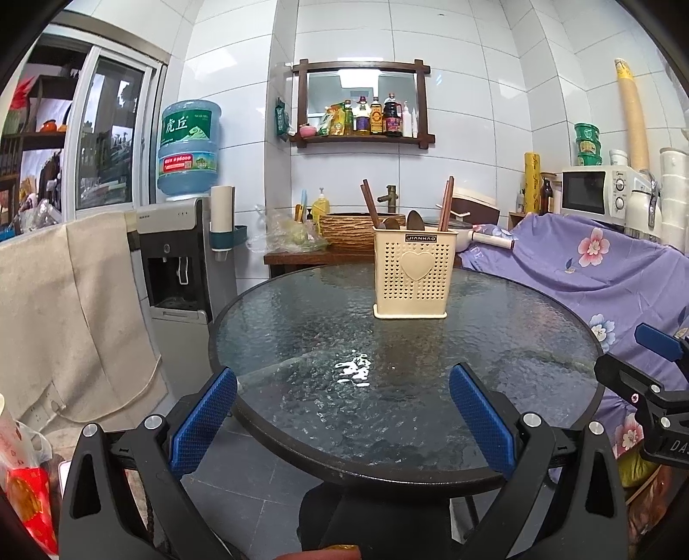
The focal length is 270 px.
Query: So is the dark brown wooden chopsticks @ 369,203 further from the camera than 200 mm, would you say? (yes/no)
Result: Yes.
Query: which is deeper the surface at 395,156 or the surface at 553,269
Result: surface at 395,156
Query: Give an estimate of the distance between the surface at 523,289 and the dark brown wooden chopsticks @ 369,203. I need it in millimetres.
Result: 507
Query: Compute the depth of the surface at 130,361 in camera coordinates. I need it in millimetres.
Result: 772
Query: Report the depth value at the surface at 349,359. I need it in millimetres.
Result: 348
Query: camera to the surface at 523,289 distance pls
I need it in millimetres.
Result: 618
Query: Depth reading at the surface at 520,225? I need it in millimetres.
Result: 1120
